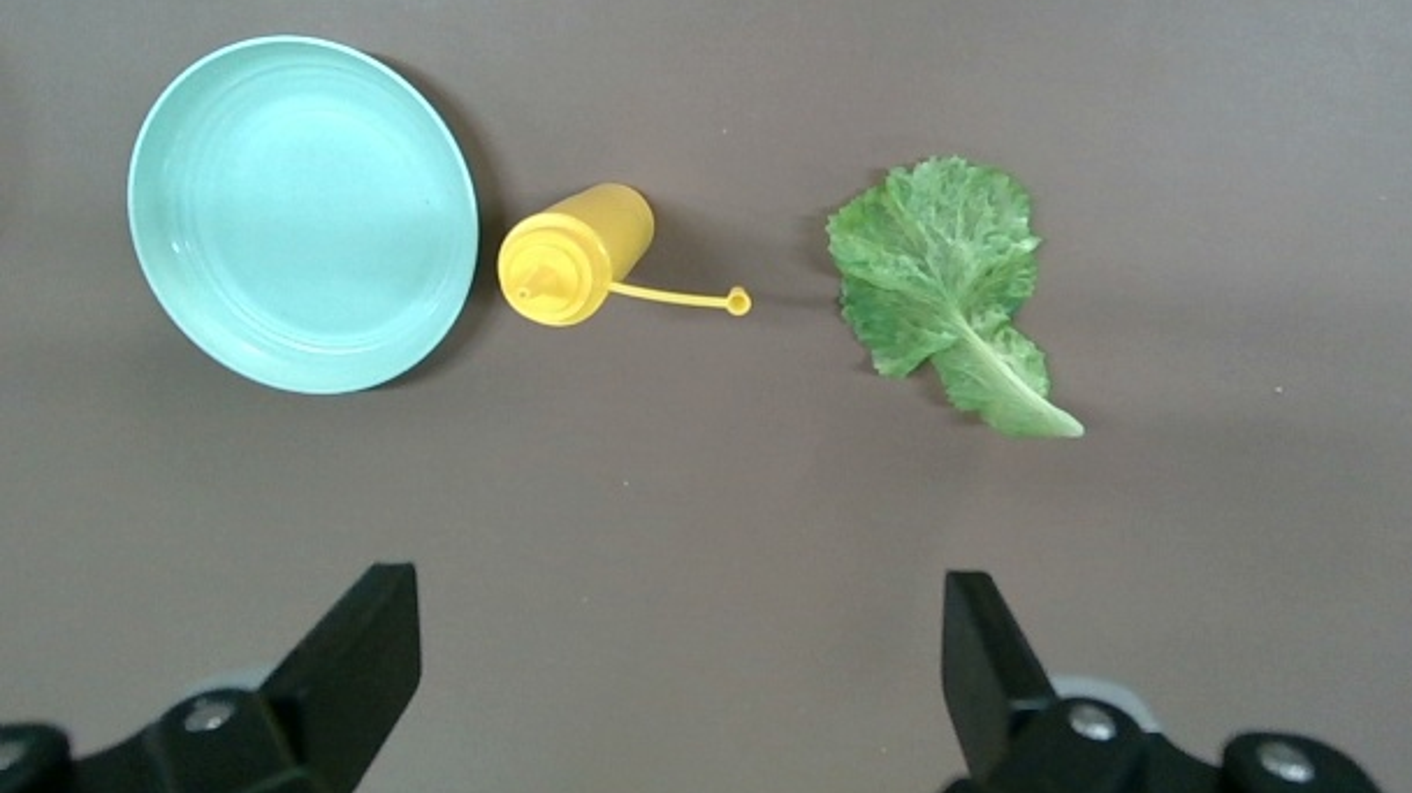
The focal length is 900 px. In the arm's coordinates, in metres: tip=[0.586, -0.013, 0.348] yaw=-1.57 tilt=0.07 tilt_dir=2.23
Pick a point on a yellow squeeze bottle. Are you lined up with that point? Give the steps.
Yellow squeeze bottle: at (569, 253)
Where the gripper would land: (759, 269)
Offset right in the picture ≈ -0.070 m
Offset up in the picture ≈ 0.031 m
Picture right, in the arm's axes = (cos(yaw), sin(yaw)) = (cos(-1.57), sin(-1.57)) = (0.001, -1.000)
Picture up, in the arm's axes = (-sin(yaw), cos(yaw)) = (1.000, 0.001)
Move = offset right * picture right + offset up * picture up = -0.070 * (0.001, -1.000) + 0.031 * (1.000, 0.001) = (0.031, 0.070) m
Goal = tip + move = (0.586, -0.013) + (0.031, 0.070) = (0.617, 0.057) m
Length of the move = sqrt(0.031^2 + 0.070^2) = 0.077 m
Lined up (within 0.02 m)? 0.077 >= 0.02, so no
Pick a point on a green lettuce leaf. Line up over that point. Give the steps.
Green lettuce leaf: at (935, 246)
Where the gripper would land: (759, 269)
Offset right in the picture ≈ 0.096 m
Offset up in the picture ≈ 0.015 m
Picture right, in the arm's axes = (cos(yaw), sin(yaw)) = (cos(-1.57), sin(-1.57)) = (0.001, -1.000)
Picture up, in the arm's axes = (-sin(yaw), cos(yaw)) = (1.000, 0.001)
Move = offset right * picture right + offset up * picture up = 0.096 * (0.001, -1.000) + 0.015 * (1.000, 0.001) = (0.015, -0.096) m
Goal = tip + move = (0.586, -0.013) + (0.015, -0.096) = (0.601, -0.109) m
Length of the move = sqrt(0.015^2 + (-0.096)^2) = 0.097 m
Lined up to begin with (within 0.02 m)? 0.097 >= 0.02, so no
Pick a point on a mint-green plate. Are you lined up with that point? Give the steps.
Mint-green plate: at (302, 191)
Where the gripper would land: (759, 269)
Offset right in the picture ≈ -0.261 m
Offset up in the picture ≈ 0.046 m
Picture right, in the arm's axes = (cos(yaw), sin(yaw)) = (cos(-1.57), sin(-1.57)) = (0.001, -1.000)
Picture up, in the arm's axes = (-sin(yaw), cos(yaw)) = (1.000, 0.001)
Move = offset right * picture right + offset up * picture up = -0.261 * (0.001, -1.000) + 0.046 * (1.000, 0.001) = (0.046, 0.261) m
Goal = tip + move = (0.586, -0.013) + (0.046, 0.261) = (0.632, 0.248) m
Length of the move = sqrt(0.046^2 + 0.261^2) = 0.265 m
Lined up (within 0.02 m)? 0.265 >= 0.02, so no
